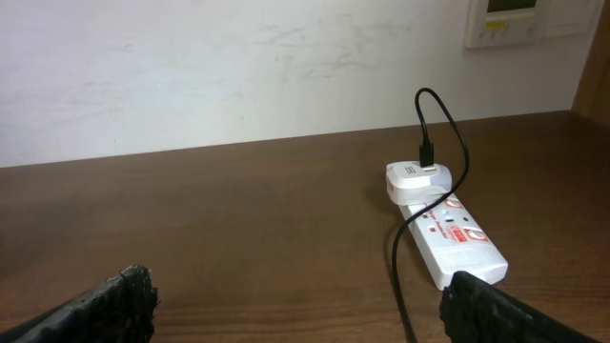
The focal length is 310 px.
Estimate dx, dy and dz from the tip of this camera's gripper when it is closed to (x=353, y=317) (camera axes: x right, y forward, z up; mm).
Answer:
(44, 173, -93)

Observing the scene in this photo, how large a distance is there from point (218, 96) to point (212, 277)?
1.200 feet

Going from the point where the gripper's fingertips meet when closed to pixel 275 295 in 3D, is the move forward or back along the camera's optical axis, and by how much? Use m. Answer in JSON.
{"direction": "forward", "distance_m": 0.201}

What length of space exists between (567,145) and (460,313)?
567 millimetres

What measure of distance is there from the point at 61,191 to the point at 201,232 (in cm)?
31.8

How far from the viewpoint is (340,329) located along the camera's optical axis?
26.0 cm

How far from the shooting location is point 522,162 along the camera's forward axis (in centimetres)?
46.2

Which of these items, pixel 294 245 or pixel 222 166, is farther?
pixel 222 166

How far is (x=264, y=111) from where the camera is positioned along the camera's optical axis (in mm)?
598

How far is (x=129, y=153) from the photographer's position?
0.631m

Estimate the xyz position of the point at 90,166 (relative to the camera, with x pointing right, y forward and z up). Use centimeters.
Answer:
(-41.9, 60.6, 0.9)

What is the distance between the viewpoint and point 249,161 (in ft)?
1.813

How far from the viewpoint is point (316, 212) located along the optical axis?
15.90 inches

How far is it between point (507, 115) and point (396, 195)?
427mm

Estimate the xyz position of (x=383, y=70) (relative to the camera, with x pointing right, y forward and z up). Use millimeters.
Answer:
(149, 568, 183)

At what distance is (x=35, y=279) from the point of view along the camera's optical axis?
1.138 feet

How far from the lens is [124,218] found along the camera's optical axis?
435 millimetres

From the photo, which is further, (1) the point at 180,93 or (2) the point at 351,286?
(1) the point at 180,93

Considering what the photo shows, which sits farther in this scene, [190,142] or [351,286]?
[190,142]

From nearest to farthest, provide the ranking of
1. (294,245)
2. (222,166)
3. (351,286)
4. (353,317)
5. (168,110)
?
(353,317)
(351,286)
(294,245)
(222,166)
(168,110)

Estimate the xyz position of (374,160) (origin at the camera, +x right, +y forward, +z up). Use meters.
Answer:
(0.118, 0.511, 0.017)

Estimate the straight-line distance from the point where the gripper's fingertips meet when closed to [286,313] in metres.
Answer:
0.207

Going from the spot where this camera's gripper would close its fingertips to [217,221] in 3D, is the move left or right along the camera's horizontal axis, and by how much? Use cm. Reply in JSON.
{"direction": "left", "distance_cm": 11.1}

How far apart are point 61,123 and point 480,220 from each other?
731 millimetres

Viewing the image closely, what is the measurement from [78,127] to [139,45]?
21.5 centimetres

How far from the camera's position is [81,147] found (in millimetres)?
620

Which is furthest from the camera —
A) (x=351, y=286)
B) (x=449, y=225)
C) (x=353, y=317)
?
(x=449, y=225)
